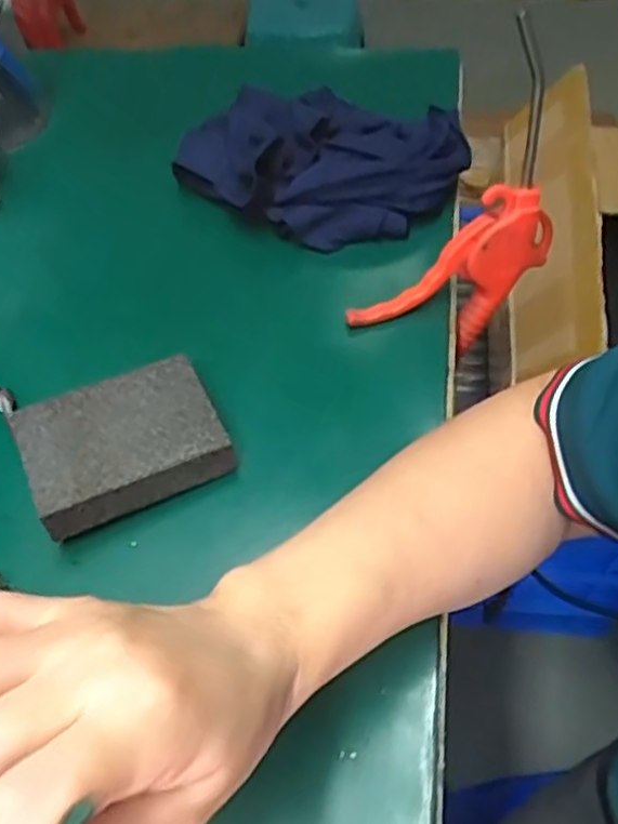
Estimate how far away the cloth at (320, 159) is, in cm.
49.8
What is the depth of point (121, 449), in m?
0.370
